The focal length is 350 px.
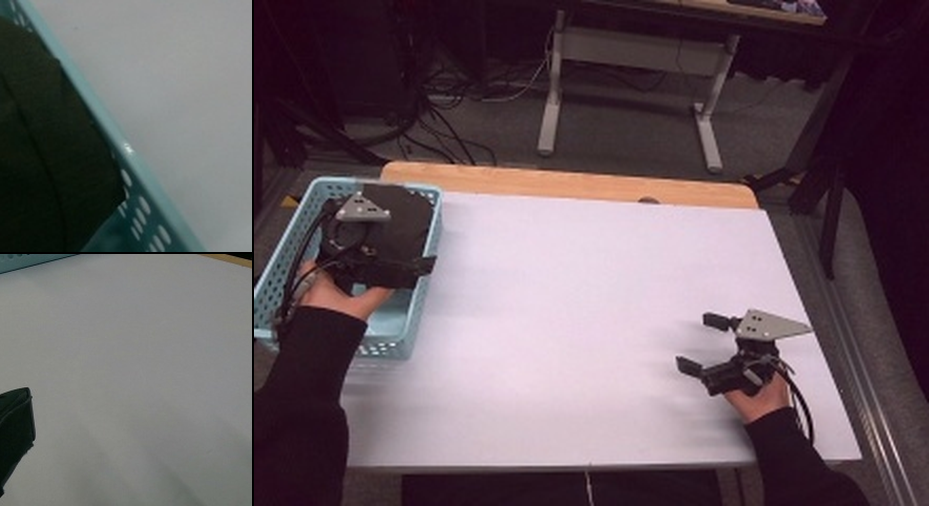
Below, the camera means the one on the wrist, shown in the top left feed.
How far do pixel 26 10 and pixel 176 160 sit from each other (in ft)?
0.441

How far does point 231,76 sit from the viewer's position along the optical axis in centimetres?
28.3

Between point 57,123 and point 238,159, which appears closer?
point 57,123

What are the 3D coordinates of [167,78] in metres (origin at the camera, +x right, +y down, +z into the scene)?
(0.033, -0.038, 0.280)

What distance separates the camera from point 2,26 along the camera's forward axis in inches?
6.36

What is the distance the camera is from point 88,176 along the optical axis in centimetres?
14.8

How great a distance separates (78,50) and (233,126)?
14.0cm

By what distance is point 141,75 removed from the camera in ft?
0.922

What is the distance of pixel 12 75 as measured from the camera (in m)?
0.146

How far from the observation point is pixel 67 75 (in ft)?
0.558

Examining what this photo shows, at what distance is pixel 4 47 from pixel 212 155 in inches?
6.12

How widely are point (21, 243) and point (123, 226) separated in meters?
0.083

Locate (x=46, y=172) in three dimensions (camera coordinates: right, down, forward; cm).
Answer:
(-3.1, 1.8, 13.9)

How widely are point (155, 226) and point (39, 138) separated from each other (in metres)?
0.066

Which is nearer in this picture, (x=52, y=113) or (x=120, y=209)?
(x=52, y=113)

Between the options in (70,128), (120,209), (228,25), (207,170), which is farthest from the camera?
(228,25)

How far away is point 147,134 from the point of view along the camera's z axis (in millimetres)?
251

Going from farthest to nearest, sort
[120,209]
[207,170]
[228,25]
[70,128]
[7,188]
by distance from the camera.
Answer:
[228,25] > [207,170] > [120,209] > [70,128] > [7,188]

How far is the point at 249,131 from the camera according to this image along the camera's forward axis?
0.255 metres

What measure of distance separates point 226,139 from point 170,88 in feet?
0.195

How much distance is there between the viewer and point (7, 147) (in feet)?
0.431

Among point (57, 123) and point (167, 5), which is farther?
point (167, 5)

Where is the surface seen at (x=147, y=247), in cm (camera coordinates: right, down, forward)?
(1.1, 6.3, 18.3)
